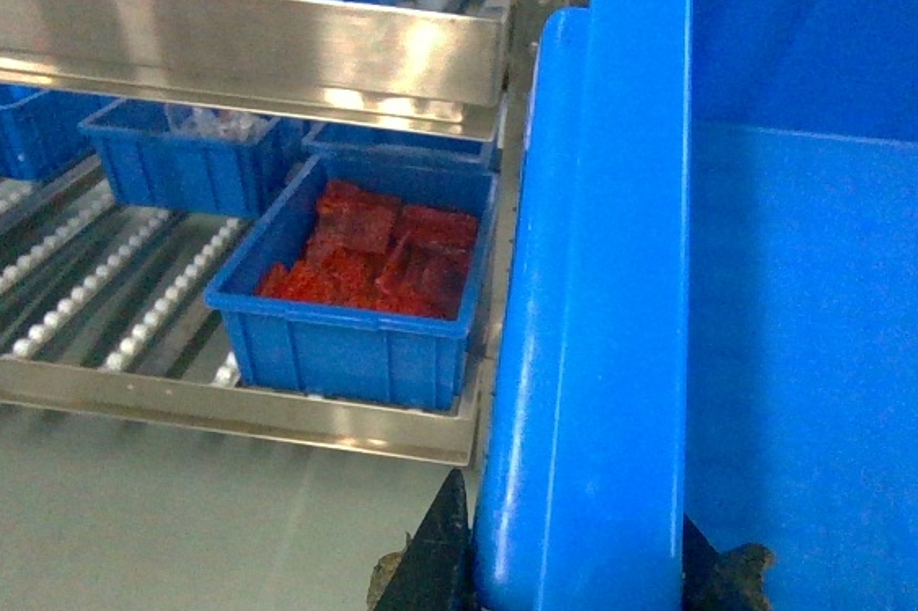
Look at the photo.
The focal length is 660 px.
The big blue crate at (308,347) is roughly 35.6 cm across.
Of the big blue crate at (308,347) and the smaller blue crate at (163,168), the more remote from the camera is the smaller blue crate.
